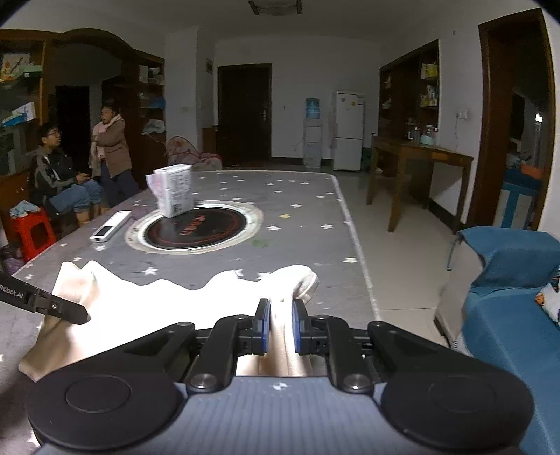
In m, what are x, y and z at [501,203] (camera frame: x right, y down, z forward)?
(2.232, -0.392, 1.895)

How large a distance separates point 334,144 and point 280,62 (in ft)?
6.155

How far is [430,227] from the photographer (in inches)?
90.53

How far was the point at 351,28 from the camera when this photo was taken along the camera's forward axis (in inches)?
130.74

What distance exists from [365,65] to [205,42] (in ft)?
9.619

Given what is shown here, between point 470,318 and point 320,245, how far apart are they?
74.7 cm

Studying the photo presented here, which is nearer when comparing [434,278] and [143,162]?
[434,278]

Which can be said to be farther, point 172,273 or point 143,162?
point 143,162

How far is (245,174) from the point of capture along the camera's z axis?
1.016 m

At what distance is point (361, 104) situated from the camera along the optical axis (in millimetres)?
3881

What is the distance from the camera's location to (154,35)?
2.800 meters

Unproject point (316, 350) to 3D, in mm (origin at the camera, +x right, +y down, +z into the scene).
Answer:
(13, 40, 90)

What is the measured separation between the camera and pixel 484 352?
2.040 ft

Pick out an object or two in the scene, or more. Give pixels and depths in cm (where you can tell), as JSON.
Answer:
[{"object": "blue armchair", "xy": [507, 301]}, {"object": "white fridge", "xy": [347, 130], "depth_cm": 409.9}, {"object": "red stool", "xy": [32, 234]}]

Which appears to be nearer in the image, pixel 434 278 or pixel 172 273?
pixel 172 273

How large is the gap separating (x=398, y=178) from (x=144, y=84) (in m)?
3.699

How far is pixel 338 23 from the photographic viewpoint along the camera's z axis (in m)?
3.245

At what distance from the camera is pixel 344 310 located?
12.30 inches
